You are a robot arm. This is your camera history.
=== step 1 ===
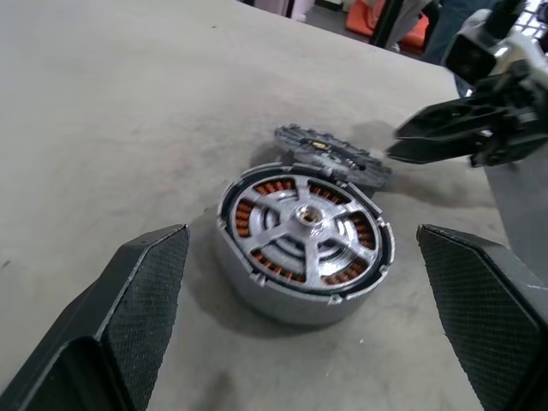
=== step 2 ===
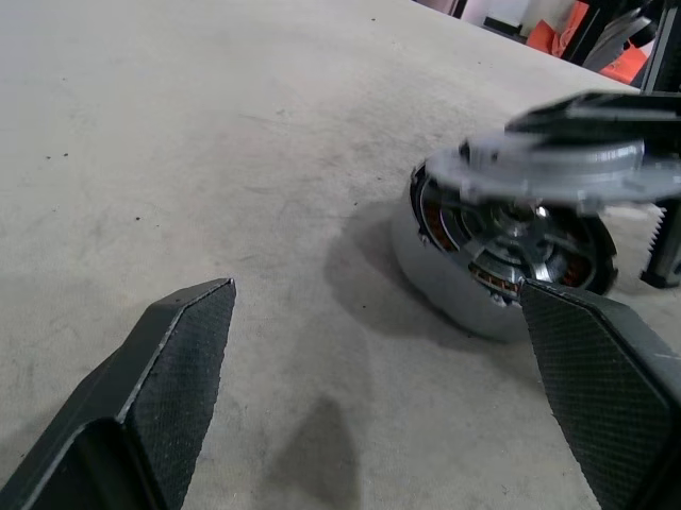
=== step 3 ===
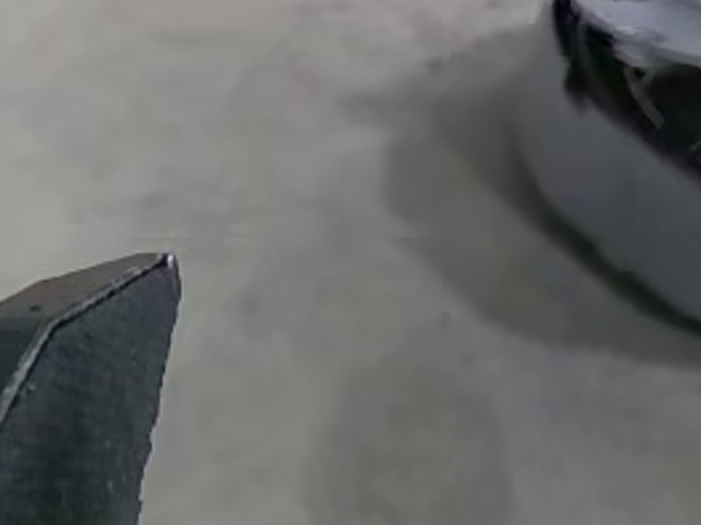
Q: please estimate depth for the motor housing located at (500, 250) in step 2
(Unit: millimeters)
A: The motor housing located at (500, 250) in step 2 has a depth from the camera of 156 millimetres.
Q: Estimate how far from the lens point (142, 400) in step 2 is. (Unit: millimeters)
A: The camera depth at point (142, 400) in step 2 is 60 millimetres.
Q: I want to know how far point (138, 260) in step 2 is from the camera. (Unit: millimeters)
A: The z-distance from the camera to point (138, 260) in step 2 is 151 millimetres.
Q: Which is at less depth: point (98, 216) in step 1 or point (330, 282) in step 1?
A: Of point (98, 216) in step 1 and point (330, 282) in step 1, the lower depth value goes to point (330, 282) in step 1.
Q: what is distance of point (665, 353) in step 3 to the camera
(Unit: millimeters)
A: The distance from the camera to point (665, 353) in step 3 is 162 millimetres.
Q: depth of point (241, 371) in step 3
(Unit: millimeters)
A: Along the camera's viewing axis, point (241, 371) in step 3 is 149 millimetres out.
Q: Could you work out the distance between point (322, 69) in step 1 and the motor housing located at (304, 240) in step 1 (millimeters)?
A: Straight-line distance, point (322, 69) in step 1 to the motor housing located at (304, 240) in step 1: 310 millimetres.
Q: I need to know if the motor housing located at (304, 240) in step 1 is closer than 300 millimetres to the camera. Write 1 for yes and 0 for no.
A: 1
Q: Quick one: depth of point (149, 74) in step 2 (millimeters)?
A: Point (149, 74) in step 2 lies at roughly 253 millimetres from the camera.
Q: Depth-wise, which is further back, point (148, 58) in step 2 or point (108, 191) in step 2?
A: Of point (148, 58) in step 2 and point (108, 191) in step 2, the more distant from the viewpoint is point (148, 58) in step 2.
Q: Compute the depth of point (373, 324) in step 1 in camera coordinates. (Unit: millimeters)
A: Point (373, 324) in step 1 sits 171 millimetres from the camera.
